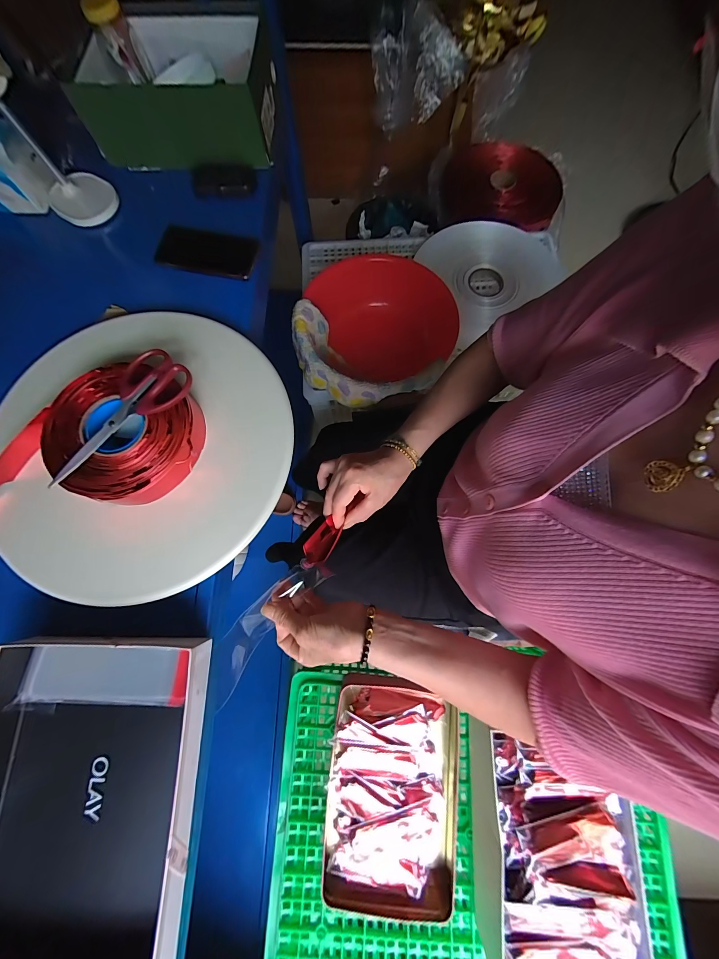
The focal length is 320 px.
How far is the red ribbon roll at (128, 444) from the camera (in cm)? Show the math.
Edges: (42, 426), (205, 426)
Real size ≈ 21.1 cm
Size in the image = 205 - 42 = 163 px
Depth = focal length · real size / size in the image = 320 · 21.1 / 163 = 41.4 cm
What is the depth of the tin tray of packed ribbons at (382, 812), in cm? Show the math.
Edges: (397, 678), (386, 918)
Real size ≈ 40.2 cm
Size in the image = √((397 - 386)² + (918 - 678)²) = 240 px
Depth = focal length · real size / size in the image = 320 · 40.2 / 240 = 53.6 cm
